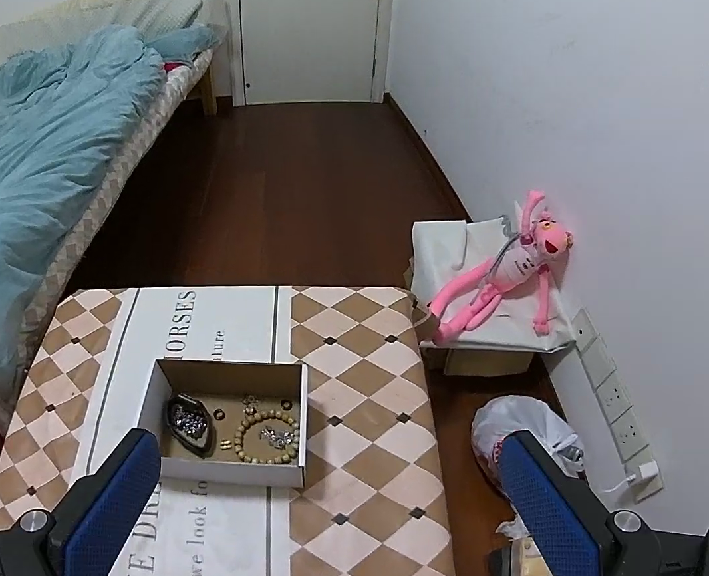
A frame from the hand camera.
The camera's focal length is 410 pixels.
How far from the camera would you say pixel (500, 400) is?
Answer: 0.907 m
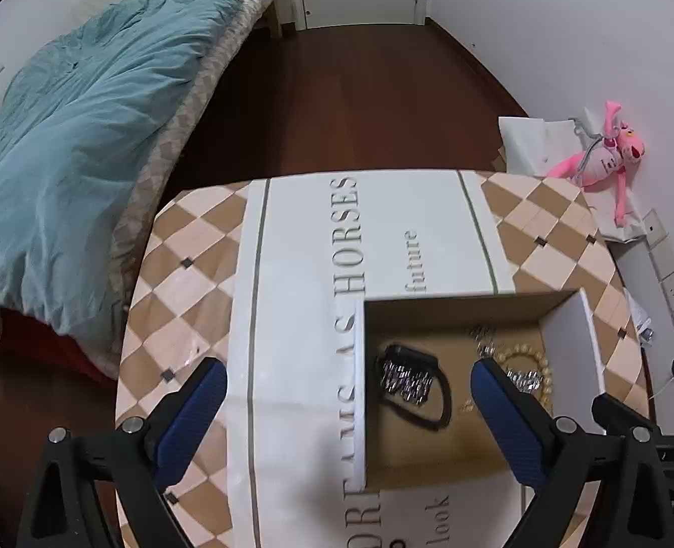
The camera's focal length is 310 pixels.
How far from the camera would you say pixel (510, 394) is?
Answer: 0.080 m
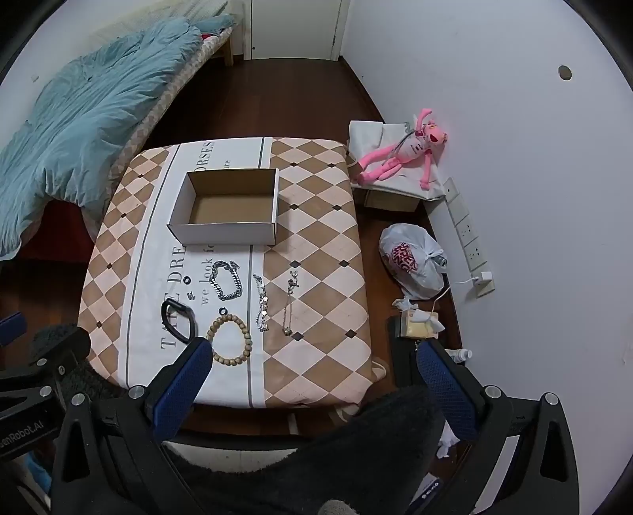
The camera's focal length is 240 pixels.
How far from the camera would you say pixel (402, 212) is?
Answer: 1.022 m
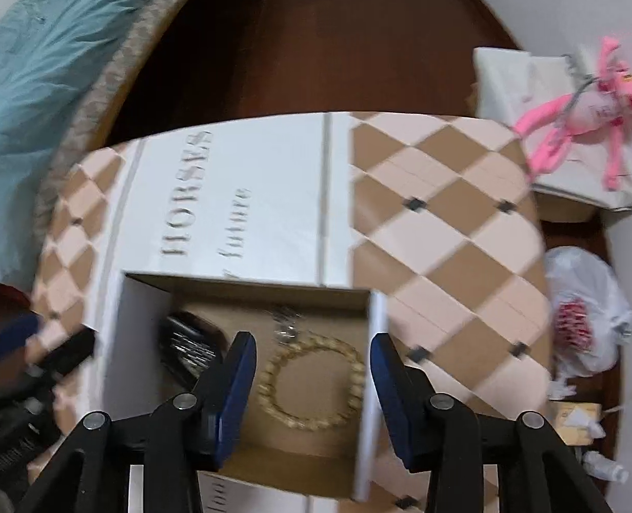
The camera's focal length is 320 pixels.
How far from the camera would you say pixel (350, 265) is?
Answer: 0.245 m
